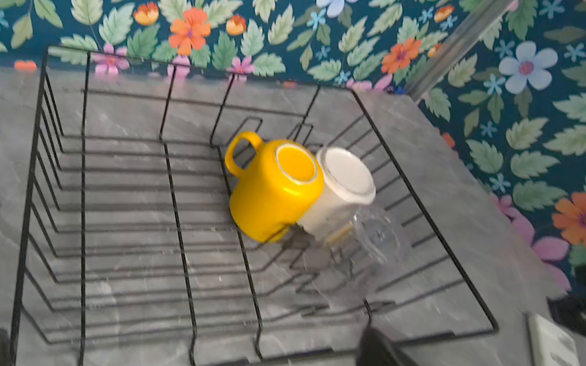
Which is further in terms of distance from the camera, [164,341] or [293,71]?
[293,71]

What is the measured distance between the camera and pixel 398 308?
0.560 m

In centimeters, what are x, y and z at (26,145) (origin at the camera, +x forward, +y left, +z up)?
(39.1, 33.1, 4.0)

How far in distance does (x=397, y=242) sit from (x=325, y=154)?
11.9 centimetres

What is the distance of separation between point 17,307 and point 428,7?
0.822 meters

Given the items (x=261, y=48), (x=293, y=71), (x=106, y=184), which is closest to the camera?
(x=106, y=184)

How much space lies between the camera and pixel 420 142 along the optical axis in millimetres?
852

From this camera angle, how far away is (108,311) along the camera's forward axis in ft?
1.166

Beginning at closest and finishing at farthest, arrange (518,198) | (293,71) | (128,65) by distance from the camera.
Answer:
(128,65), (293,71), (518,198)

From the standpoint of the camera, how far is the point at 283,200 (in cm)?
41.1

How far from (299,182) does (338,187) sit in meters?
0.073

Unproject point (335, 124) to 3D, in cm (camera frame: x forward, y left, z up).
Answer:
(74.2, -7.0, 10.6)

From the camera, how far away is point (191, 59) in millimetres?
615

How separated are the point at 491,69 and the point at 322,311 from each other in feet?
2.076

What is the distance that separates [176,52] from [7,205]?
0.357 metres

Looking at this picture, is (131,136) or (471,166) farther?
(471,166)

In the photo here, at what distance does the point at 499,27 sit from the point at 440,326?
0.577 meters

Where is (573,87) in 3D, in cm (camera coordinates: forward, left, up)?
(78.5, -45.7, 16.2)

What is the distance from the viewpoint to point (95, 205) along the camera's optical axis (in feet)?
1.320

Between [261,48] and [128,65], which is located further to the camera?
[261,48]

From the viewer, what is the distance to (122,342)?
34.9 cm

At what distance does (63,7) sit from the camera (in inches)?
17.10

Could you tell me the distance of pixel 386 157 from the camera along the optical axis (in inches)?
29.70
